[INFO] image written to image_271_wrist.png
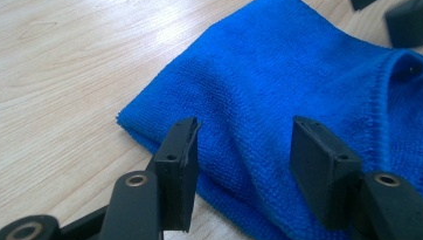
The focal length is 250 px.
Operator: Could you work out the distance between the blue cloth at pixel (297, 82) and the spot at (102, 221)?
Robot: 5.0 in.
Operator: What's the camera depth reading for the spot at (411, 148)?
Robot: 4.2 in.
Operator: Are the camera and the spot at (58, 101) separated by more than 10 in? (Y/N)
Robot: N.
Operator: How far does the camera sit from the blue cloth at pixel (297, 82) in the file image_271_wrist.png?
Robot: 6.0 in.
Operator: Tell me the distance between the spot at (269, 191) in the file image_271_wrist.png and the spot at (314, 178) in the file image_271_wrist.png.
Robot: 0.7 in.
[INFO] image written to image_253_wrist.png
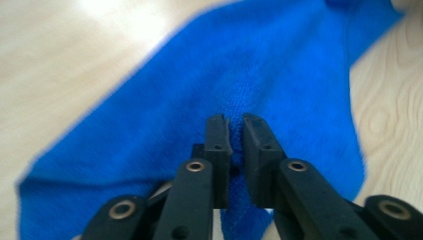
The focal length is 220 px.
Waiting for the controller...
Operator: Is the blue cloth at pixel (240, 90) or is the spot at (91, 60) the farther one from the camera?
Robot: The spot at (91, 60).
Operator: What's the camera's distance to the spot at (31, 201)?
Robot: 4.3 in.
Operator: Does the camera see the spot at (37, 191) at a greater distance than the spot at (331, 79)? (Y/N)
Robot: N.
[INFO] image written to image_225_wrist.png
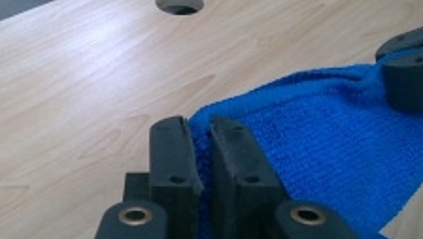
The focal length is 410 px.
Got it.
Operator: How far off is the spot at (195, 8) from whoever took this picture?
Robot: 16.4 in.
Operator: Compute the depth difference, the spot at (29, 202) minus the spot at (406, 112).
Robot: 2.7 in.
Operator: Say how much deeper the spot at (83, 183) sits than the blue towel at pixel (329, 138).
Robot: 4.6 in.
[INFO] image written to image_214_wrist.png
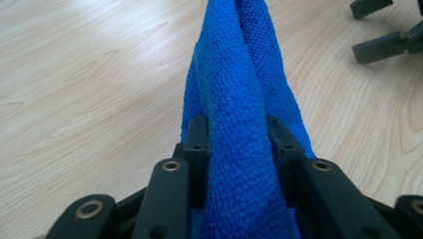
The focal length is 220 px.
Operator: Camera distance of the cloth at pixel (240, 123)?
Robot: 3.1 in.
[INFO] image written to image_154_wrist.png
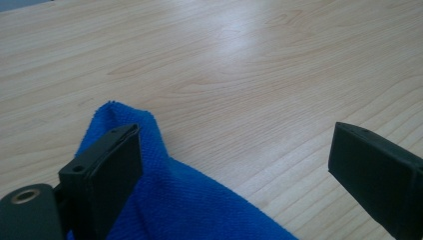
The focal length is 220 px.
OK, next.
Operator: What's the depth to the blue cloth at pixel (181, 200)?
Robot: 5.1 in.
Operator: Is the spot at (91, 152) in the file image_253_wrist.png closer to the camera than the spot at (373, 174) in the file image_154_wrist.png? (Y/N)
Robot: N.
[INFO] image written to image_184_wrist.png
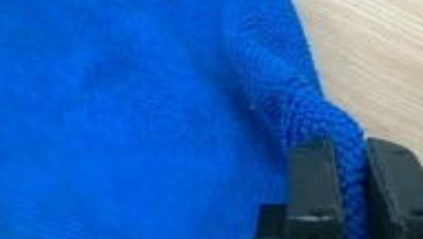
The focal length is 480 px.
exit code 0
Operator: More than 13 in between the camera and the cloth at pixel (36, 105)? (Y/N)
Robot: N.
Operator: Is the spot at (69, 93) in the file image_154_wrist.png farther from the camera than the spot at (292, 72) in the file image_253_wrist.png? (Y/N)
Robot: Y.
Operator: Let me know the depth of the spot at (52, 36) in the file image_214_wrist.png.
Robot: 9.6 in.
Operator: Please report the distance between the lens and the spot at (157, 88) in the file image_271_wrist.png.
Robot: 5.8 in.
